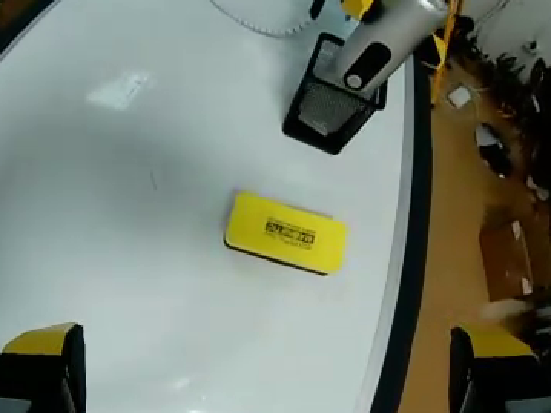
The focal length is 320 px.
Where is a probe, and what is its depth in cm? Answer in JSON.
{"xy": [381, 46], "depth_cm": 22.5}
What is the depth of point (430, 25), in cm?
19.4
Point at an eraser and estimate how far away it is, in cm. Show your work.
Position in the image: (286, 235)
Endpoints: (229, 216), (344, 252)
Apparent span = √((344 - 229)² + (252 - 216)²) = 121 px
Actual span ≈ 11.0 cm
Distance = focal length · actual span / apparent span = 320 · 11.0 / 121 = 29.1 cm
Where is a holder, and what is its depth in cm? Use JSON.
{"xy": [324, 109], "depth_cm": 30.7}
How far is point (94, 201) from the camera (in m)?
0.280
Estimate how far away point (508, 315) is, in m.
1.247
